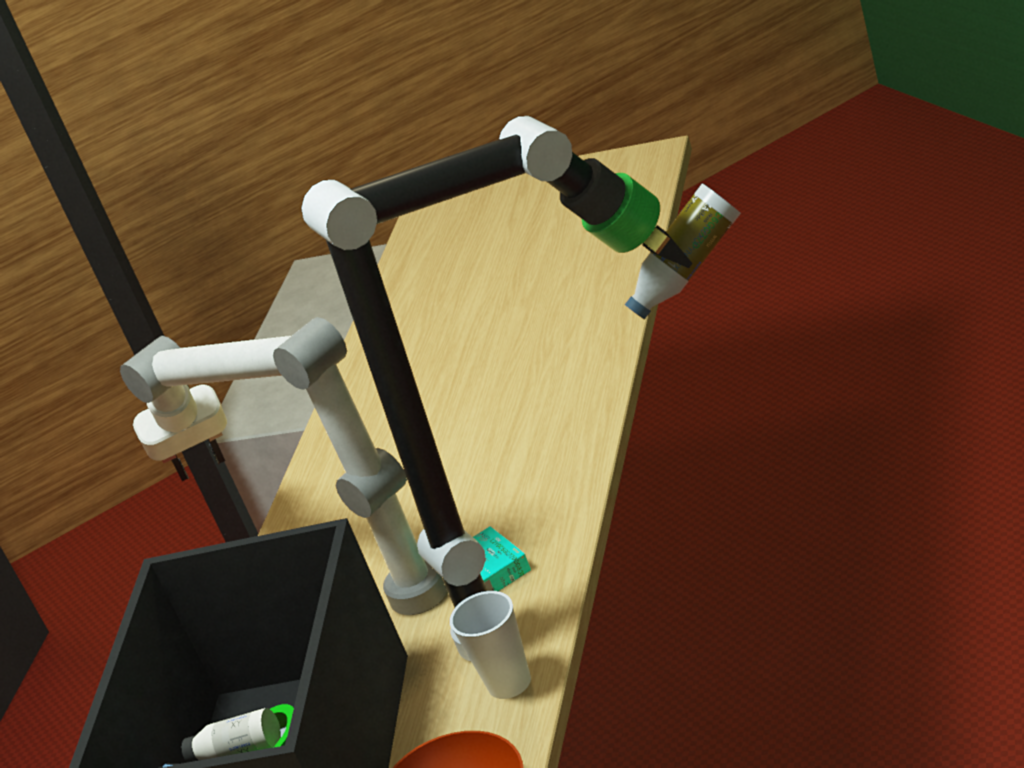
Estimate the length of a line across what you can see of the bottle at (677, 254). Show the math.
Physical span: about 16.7 cm
Edges: (634, 312), (721, 198)
Span in pixels = sqrt((721 - 634)^2 + (312 - 198)^2) = 143 px
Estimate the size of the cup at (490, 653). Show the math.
Physical span: about 12.5 cm
Edges: (475, 594), (503, 698)
Span in pixels = sqrt((503 - 475)^2 + (698 - 594)^2) = 108 px
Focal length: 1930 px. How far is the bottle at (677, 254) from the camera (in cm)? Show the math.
Distance = focal length * physical span / span in pixels = 1930 * 16.7 / 143 = 225.4 cm
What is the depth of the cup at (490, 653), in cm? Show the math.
Distance = focal length * physical span / span in pixels = 1930 * 12.5 / 108 = 223.4 cm
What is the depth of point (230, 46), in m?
4.329
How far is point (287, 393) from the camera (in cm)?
376.3
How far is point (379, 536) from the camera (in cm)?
237.3
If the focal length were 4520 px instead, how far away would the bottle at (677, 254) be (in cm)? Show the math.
Distance = focal length * physical span / span in pixels = 4520 * 16.7 / 143 = 527.9 cm
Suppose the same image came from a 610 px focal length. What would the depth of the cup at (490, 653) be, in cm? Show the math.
Distance = focal length * physical span / span in pixels = 610 * 12.5 / 108 = 70.6 cm
